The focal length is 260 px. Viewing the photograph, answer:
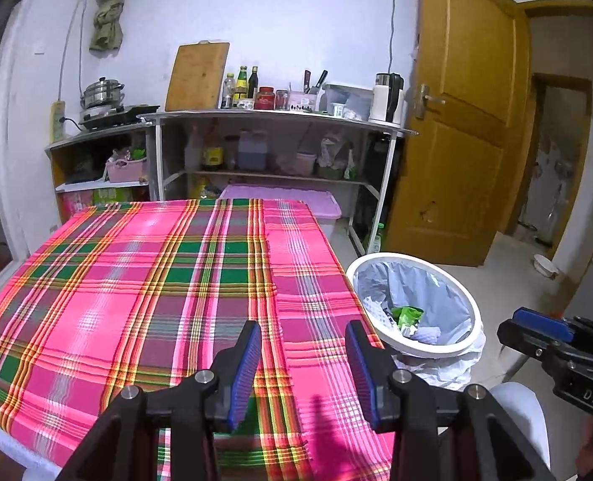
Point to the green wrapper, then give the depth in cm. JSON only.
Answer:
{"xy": [407, 314], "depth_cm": 43.3}

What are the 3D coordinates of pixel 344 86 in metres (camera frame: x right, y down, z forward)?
(0.219, -0.746, 1.065)

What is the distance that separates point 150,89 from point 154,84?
0.108ft

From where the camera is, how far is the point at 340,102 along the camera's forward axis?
1.113 meters

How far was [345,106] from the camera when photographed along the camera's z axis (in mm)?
963

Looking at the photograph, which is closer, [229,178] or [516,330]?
[516,330]

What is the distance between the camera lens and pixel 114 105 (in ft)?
3.688

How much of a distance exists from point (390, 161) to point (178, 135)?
104.9cm

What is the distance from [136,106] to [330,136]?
0.938 meters

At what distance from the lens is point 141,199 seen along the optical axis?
111.3 centimetres

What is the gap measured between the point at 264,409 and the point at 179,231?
0.352 meters

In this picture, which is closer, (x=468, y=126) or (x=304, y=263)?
(x=304, y=263)

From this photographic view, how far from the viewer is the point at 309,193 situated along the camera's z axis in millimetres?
1286

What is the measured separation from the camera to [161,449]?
0.123 m

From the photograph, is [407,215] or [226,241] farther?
[407,215]

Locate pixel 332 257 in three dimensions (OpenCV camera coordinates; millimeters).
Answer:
(56, 26, 399)

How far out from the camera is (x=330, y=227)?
1.107 metres

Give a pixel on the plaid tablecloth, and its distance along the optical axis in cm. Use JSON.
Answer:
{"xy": [148, 284], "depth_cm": 29.5}

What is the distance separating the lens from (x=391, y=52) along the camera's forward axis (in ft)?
3.791
